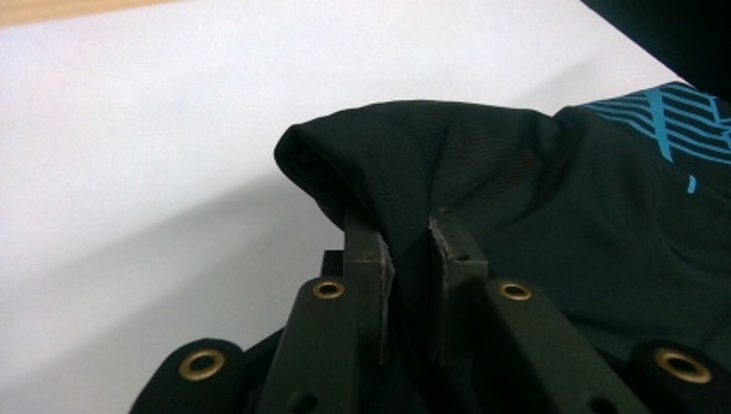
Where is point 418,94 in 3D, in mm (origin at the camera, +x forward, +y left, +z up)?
(265, -39, 80)

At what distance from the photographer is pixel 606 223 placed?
4.64 inches

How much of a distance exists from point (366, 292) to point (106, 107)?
18.8 centimetres

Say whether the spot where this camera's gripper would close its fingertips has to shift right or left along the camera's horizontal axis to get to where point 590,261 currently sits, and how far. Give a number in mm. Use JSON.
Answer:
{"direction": "right", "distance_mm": 57}

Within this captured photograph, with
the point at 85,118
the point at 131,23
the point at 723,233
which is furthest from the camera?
the point at 131,23

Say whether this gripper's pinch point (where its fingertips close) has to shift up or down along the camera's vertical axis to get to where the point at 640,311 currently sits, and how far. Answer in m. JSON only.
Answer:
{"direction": "down", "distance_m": 0.023}

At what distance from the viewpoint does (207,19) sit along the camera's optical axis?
24.5 centimetres

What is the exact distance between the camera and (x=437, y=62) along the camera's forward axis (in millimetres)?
292

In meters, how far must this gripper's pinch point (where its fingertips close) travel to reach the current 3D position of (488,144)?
0.04

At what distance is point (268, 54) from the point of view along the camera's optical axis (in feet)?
0.80

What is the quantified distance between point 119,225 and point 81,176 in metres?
0.03

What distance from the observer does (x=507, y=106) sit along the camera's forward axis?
28.7cm

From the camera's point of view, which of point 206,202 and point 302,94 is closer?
point 206,202

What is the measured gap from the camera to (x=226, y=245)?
0.557 ft

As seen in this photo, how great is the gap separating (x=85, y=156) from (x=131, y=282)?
0.226 ft

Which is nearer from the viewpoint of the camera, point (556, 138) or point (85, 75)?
point (556, 138)

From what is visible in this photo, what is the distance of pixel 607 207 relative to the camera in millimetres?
122

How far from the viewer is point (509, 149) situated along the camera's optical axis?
4.76 inches

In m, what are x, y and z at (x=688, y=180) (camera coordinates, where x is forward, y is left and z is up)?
(0.139, -0.122, 0.010)

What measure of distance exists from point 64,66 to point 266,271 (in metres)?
0.16

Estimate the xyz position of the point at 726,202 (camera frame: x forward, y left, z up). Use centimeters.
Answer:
(13.6, -13.3, 0.1)

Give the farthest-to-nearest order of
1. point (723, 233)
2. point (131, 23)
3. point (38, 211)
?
point (131, 23), point (38, 211), point (723, 233)

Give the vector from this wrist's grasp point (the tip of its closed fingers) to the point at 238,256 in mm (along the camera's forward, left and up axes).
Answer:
(57, 67, -16)

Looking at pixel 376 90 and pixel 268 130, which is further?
pixel 376 90

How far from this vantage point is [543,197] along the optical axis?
12.0 cm

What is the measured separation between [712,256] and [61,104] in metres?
0.29

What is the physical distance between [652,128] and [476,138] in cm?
10.0
